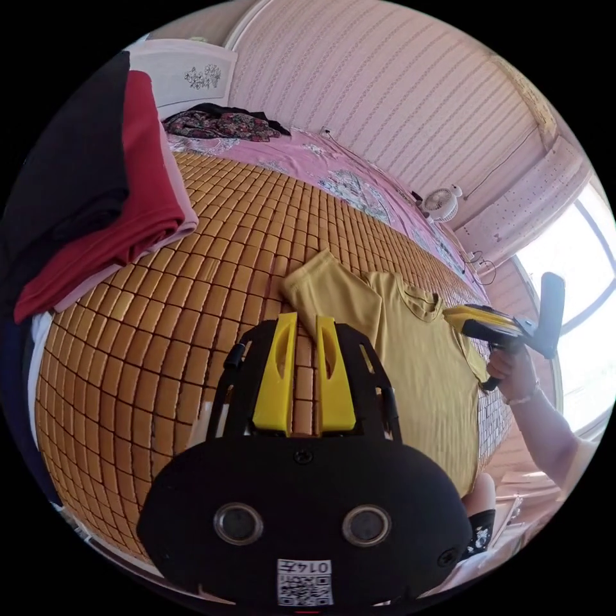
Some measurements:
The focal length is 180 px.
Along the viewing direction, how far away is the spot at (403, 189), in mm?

1010 mm

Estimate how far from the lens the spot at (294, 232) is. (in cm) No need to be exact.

31 cm

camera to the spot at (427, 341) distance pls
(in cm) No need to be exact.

34 cm

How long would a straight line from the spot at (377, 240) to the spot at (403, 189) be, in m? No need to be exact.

1.01 m

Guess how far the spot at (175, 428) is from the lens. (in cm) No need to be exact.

12 cm

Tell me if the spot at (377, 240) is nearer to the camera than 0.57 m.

Yes

